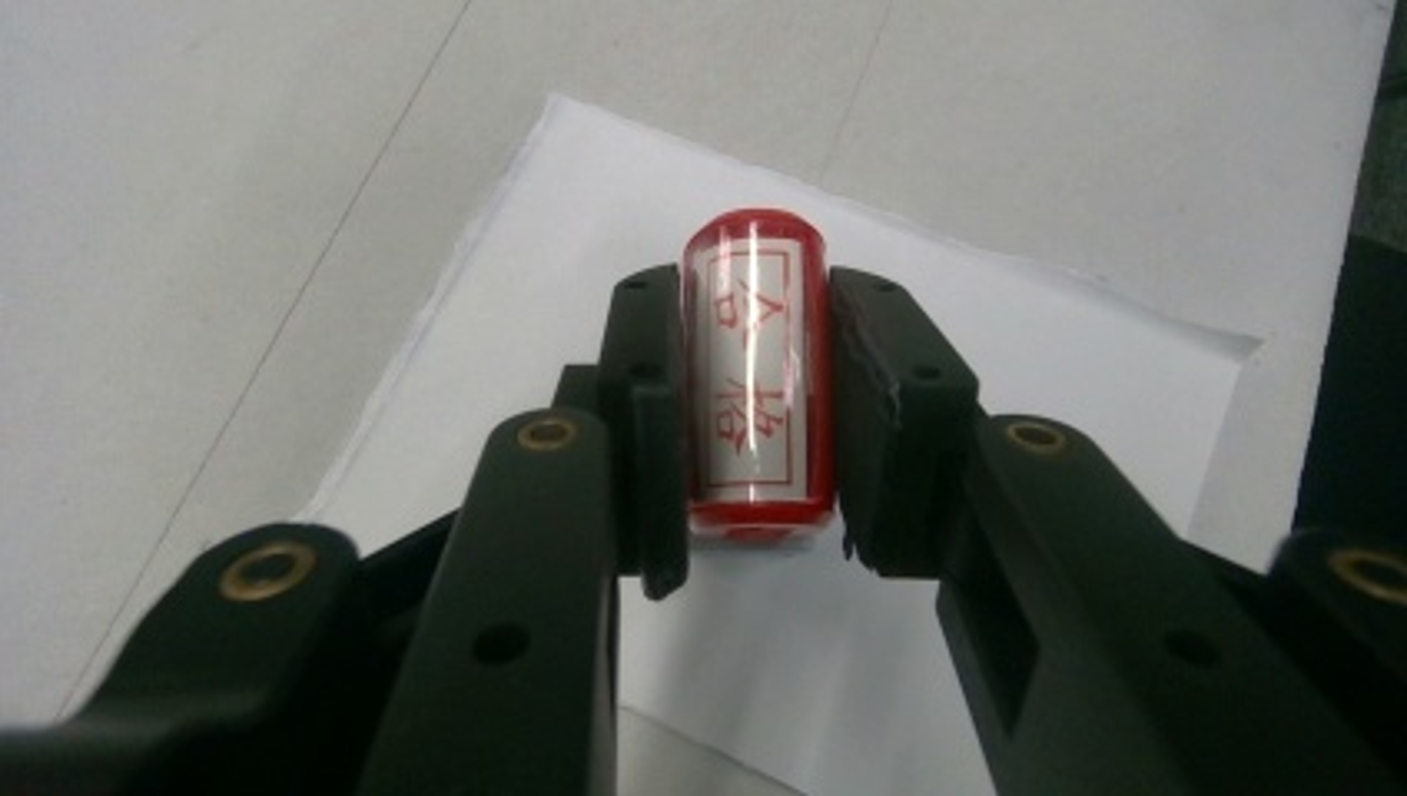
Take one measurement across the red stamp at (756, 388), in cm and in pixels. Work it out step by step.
Real size ≈ 4.8 cm
Edge pixels: (751, 210), (762, 538)
Size in the image = sqrt((762 - 751)^2 + (538 - 210)^2) = 328 px
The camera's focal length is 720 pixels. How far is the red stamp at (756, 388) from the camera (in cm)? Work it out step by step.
Distance from the camera = focal length * real size / size in the image = 720 * 4.8 / 328 = 10.5 cm
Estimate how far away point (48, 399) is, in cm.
14.5
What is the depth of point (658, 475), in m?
0.086
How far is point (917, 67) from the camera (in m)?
0.162
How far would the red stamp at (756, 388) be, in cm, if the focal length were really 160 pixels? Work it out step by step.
Distance from the camera = focal length * real size / size in the image = 160 * 4.8 / 328 = 2.3 cm
